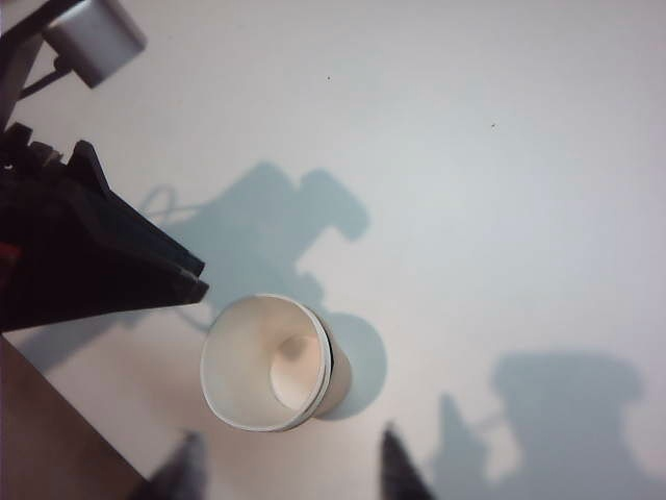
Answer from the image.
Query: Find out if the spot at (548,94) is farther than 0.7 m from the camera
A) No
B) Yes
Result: A
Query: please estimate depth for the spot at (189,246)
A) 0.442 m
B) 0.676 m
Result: A
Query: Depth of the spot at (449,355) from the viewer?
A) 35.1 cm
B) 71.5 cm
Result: A
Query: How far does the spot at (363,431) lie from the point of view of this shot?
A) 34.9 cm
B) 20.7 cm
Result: A
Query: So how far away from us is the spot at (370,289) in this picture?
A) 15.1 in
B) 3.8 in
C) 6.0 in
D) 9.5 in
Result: A
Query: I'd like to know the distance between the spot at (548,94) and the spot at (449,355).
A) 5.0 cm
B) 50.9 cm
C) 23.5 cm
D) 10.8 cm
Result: C
